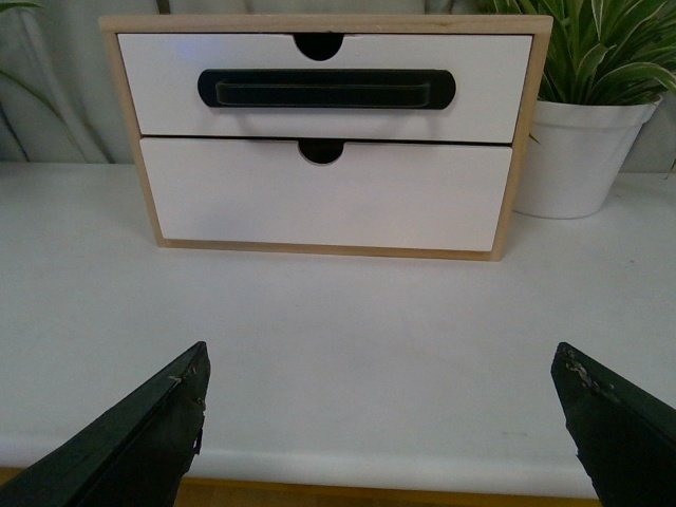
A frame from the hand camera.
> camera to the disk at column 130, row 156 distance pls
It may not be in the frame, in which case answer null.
null
> is the point at column 402, row 443 further away than 60 cm from cam
No.
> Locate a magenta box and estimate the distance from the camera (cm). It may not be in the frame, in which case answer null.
null
